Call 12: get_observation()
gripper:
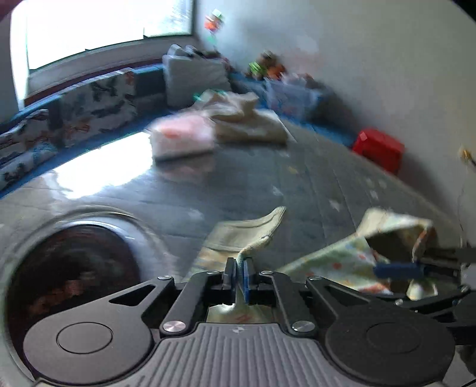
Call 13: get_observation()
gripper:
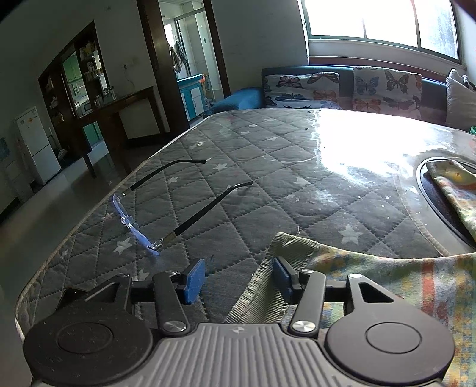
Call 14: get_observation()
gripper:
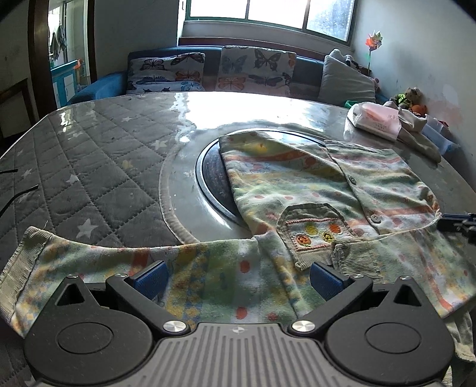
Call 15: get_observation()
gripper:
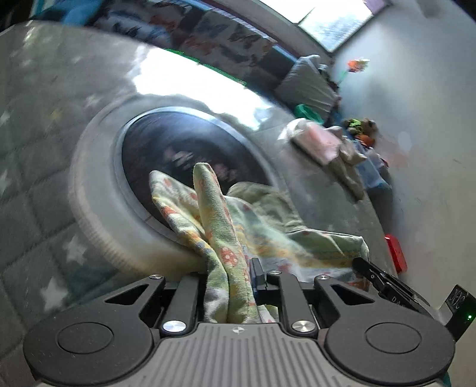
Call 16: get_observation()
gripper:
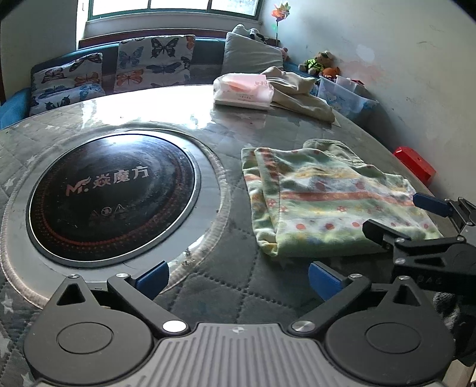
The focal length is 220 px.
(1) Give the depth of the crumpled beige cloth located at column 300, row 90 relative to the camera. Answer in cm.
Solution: 50.4 cm.
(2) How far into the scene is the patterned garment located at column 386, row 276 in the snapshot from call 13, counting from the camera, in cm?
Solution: 14.0 cm.
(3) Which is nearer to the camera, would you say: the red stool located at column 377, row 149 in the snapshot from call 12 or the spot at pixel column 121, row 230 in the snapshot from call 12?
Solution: The spot at pixel column 121, row 230 in the snapshot from call 12.
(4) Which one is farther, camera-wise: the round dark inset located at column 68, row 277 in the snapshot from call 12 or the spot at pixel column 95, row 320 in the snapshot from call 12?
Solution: The round dark inset located at column 68, row 277 in the snapshot from call 12.
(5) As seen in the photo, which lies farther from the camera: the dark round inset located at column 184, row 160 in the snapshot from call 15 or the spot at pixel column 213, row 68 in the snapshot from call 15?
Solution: The spot at pixel column 213, row 68 in the snapshot from call 15.
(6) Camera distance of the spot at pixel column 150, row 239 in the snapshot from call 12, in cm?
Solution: 25.7 cm.
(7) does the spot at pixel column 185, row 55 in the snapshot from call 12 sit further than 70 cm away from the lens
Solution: Yep.
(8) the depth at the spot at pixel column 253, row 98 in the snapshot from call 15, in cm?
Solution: 52.1 cm.
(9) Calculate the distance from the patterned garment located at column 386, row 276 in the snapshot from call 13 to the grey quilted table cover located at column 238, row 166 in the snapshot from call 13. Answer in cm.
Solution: 24.9 cm.
